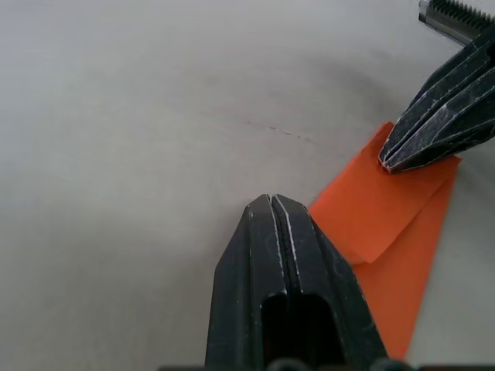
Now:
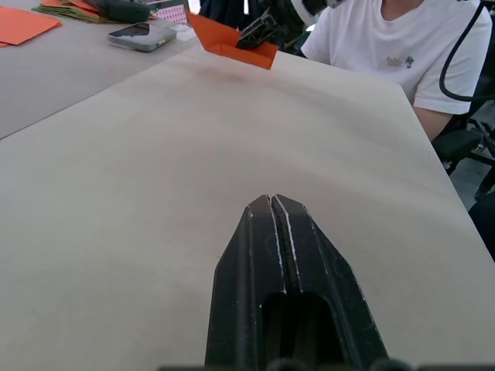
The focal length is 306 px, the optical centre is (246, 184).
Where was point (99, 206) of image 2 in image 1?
[94, 34]
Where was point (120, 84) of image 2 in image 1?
out of view
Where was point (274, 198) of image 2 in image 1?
on the gripper
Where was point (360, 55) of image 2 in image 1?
out of view
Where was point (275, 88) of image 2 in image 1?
out of view
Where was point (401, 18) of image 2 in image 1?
out of view
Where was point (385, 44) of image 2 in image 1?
out of view
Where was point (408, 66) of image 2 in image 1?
out of view
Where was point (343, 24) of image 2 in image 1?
out of view
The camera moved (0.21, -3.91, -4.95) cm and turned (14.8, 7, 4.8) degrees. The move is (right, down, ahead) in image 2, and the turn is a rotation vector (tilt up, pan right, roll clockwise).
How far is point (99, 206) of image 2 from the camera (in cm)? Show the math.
Same point in image 1: (94, 34)
Lens distortion: small
With the camera's turn undone = (94, 34) rotated by (-14.8, -7, -4.8) degrees = (51, 130)
Parallax in y = 130 - 206 = -76 px
Pixels from centre = 130 - 184 = -54 px
Depth = (focal length × move down - pixels from centre × move ahead) / parallax = (306 × (-3.91) - (-54) × (-4.95)) / (-76) = (-1196.46 - 267.3) / (-76) = -1463.76 / (-76) = 19.3 cm
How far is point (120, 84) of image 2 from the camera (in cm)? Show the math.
Same point in image 1: out of view, so can't triangulate
Depth by eye ≈ 33.4 cm
